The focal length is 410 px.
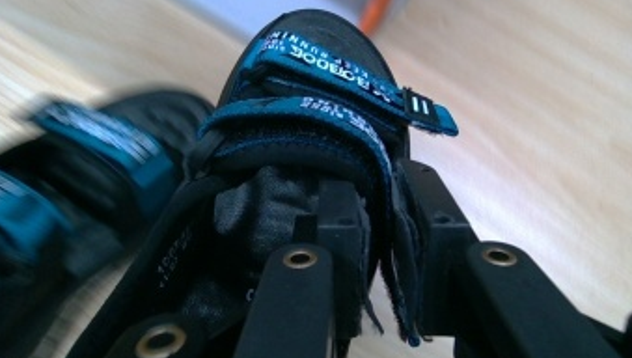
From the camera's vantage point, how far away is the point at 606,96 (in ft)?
0.97

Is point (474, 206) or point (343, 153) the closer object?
point (343, 153)

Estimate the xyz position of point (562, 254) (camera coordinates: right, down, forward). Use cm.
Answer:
(15.4, 4.7, 24.5)

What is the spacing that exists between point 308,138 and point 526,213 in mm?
206

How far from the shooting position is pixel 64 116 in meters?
0.19

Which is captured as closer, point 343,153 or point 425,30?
point 343,153

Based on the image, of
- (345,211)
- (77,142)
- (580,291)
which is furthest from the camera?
(580,291)

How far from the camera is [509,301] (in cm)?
5.8

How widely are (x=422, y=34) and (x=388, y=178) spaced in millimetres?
230

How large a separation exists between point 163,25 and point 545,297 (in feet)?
0.95

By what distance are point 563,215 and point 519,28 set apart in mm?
157

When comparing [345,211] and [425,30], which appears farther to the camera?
[425,30]

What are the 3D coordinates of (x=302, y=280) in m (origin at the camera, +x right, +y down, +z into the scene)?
(-0.002, 0.016, 0.065)

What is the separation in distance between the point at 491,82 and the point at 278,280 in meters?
0.28

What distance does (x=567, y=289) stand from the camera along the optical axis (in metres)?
0.24

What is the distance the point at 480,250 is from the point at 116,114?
0.18m

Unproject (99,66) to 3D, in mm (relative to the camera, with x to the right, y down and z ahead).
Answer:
(-137, -72, 263)

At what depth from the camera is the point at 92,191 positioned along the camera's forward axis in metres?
0.18

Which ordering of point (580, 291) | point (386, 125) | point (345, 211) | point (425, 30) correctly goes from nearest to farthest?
point (345, 211)
point (386, 125)
point (580, 291)
point (425, 30)

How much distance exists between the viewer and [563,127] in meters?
0.28

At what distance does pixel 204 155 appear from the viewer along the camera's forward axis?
10.5cm

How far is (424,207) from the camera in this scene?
8.3cm

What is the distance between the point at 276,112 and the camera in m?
0.10
